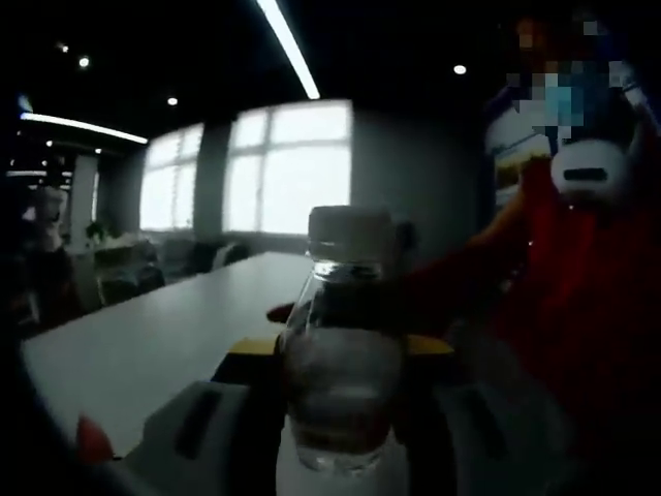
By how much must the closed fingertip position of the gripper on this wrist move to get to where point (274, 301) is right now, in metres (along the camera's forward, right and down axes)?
(0.815, -0.292, 0.215)

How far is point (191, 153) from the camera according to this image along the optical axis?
2.751m

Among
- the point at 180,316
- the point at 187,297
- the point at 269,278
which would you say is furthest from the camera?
the point at 269,278

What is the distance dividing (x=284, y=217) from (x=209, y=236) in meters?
1.261

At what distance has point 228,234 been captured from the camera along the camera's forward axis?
109.94 inches

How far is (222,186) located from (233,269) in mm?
1849

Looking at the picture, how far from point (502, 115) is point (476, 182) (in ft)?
3.040

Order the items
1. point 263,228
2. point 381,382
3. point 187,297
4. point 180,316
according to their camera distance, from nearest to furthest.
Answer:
point 381,382 < point 180,316 < point 187,297 < point 263,228

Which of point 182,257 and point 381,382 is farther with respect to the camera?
point 182,257

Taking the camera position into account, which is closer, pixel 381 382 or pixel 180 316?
pixel 381 382

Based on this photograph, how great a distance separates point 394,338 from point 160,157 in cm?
464.8

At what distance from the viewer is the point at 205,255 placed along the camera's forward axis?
7.585 feet

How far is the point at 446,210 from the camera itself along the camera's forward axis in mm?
2326

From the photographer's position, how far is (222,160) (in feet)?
8.838

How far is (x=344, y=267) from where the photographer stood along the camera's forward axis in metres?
0.084

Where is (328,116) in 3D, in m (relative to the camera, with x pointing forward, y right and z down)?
(2.457, -0.131, -1.600)

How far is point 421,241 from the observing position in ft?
7.928

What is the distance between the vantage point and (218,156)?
8.845 feet

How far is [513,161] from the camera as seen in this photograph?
57.78 inches

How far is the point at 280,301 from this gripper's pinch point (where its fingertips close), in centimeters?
88.5

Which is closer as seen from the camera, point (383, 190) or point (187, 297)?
point (187, 297)

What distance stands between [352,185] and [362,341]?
252.4cm

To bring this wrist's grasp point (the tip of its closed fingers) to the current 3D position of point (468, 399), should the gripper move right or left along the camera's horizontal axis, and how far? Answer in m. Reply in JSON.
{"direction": "right", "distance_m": 0.044}

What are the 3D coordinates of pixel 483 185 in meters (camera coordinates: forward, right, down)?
(2.088, 1.681, -0.662)

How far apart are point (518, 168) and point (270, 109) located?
10.095 feet

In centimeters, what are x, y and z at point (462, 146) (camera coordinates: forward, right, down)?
(219.7, 150.6, -117.9)

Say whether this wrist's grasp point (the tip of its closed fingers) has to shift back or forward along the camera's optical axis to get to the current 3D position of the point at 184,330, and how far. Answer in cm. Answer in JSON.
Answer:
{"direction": "forward", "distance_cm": 43.6}
